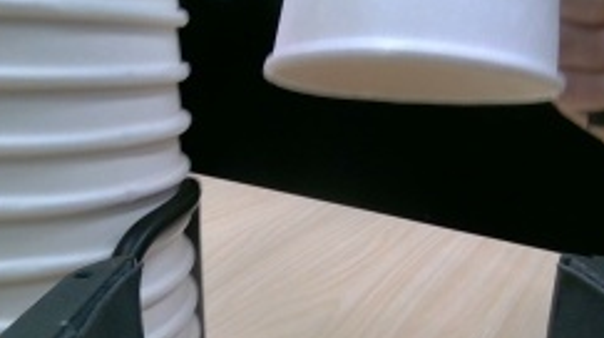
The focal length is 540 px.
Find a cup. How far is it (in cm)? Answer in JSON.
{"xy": [426, 28], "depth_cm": 13.0}
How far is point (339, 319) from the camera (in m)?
0.354
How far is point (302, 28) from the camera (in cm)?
14.4
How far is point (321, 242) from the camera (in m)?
0.479
